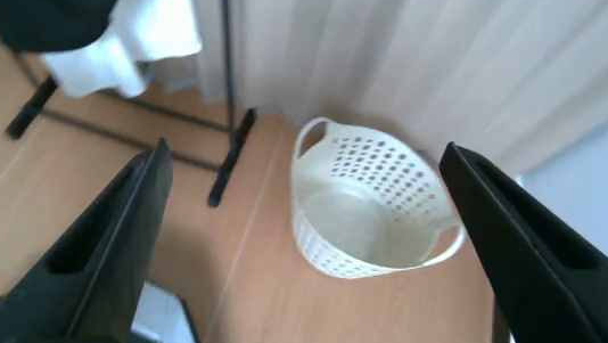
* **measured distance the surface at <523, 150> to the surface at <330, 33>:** 713 millimeters.
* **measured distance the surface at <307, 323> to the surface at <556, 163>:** 859 millimeters.
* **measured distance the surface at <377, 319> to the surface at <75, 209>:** 1008 millimeters.
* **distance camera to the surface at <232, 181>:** 1229 millimeters.
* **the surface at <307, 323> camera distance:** 1110 millimeters.
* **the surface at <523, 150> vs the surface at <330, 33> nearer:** The surface at <330, 33>.
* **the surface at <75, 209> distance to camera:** 1107 millimeters.
